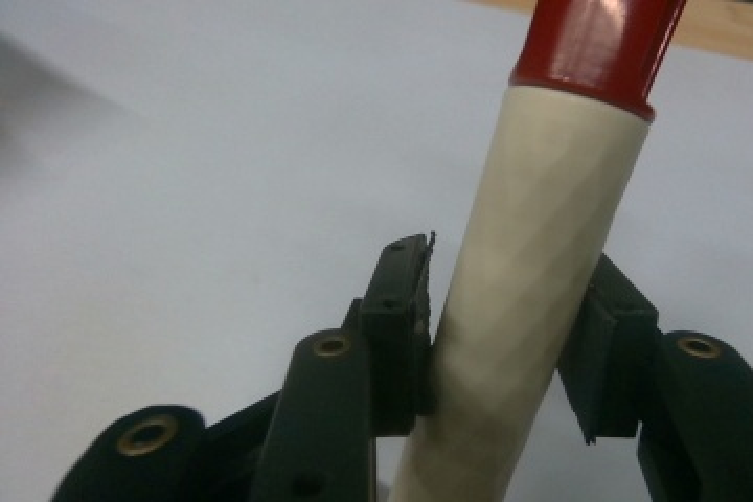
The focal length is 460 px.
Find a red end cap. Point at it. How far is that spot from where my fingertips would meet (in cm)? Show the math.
Where the fingertips would meet: at (478, 277), depth ≈ 11.2 cm
Red end cap: at (595, 47), depth ≈ 6.5 cm
Ahead = object depth - fingertip depth = 6.5 - 11.2 = -4.7 cm
Right of the fingertips ≈ 1.3 cm
Down from the fingertips ≈ -3.6 cm
Distance = sqrt(ahead^2 + right^2 + down^2) = sqrt((-4.7)^2 + 1.3^2 + (-3.6)^2) = 6.1 cm
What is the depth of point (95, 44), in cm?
33.1
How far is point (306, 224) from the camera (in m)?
0.228
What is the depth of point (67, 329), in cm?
20.6
